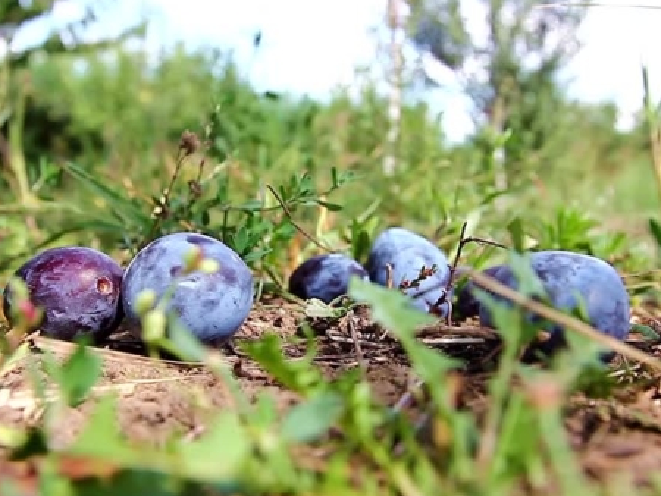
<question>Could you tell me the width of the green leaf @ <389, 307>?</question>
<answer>0.9 cm.</answer>
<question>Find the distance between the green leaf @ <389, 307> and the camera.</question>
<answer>27.8 cm.</answer>
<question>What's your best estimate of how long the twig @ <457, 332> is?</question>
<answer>2.3 cm.</answer>
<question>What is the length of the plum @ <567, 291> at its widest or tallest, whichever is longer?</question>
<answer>4.5 cm.</answer>
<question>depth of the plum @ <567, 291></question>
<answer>32.8 cm.</answer>
